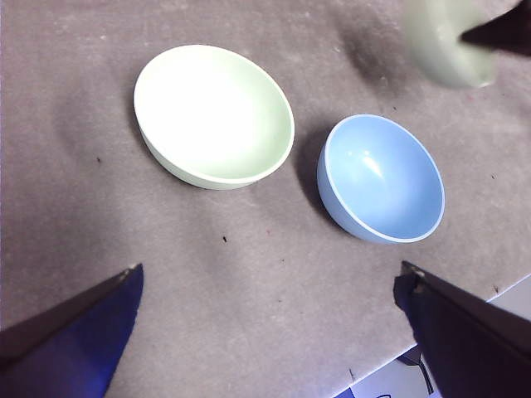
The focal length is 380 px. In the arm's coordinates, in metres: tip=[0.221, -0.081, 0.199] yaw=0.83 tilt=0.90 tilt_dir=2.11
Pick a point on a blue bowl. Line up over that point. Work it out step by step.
Blue bowl: pixel (378, 178)
Going straight down, the gripper lands at: (186, 354)
Error right in the image: about 0.190 m
Error up in the image: about 0.186 m
Image right, in the arm's axes = (cos(yaw), sin(yaw)) = (cos(0.83), sin(0.83)) = (0.675, 0.738)
Image up, in the arm's axes = (-sin(yaw), cos(yaw)) = (-0.738, 0.675)
Move = error right * image right + error up * image up = 0.190 * (0.675, 0.738) + 0.186 * (-0.738, 0.675) = (-0.009, 0.266) m
Goal = tip + move = (0.221, -0.081) + (-0.009, 0.266) = (0.212, 0.185) m
Distance to move = sqrt((-0.009)^2 + 0.266^2) = 0.266 m
Lined up already (within 0.02 m)? 0.266 >= 0.02, so no
